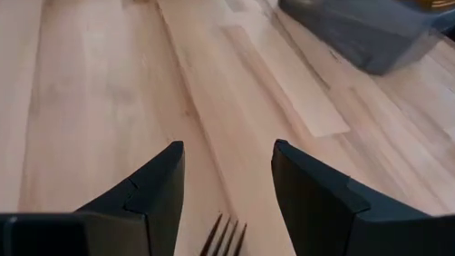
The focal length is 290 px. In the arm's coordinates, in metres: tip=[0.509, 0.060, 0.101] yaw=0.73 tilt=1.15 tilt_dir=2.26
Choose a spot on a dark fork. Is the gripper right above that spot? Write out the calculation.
Dark fork: at (238, 248)
Going straight down, the gripper lands at: (204, 250)
Offset right in the image ≈ 0.023 m
Offset up in the image ≈ 0.003 m
Image right, in the arm's axes = (cos(yaw), sin(yaw)) = (cos(0.73), sin(0.73)) = (0.745, 0.667)
Image up, in the arm's axes = (-sin(yaw), cos(yaw)) = (-0.667, 0.745)
Move = offset right × image right + offset up × image up = 0.023 × (0.745, 0.667) + 0.003 × (-0.667, 0.745) = (0.015, 0.018) m
Goal = tip + move = (0.509, 0.060) + (0.015, 0.018) = (0.524, 0.078) m
Distance to move = √(0.015² + 0.018²) = 0.023 m
Lined up (within 0.02 m)? 0.023 ≥ 0.02, so no
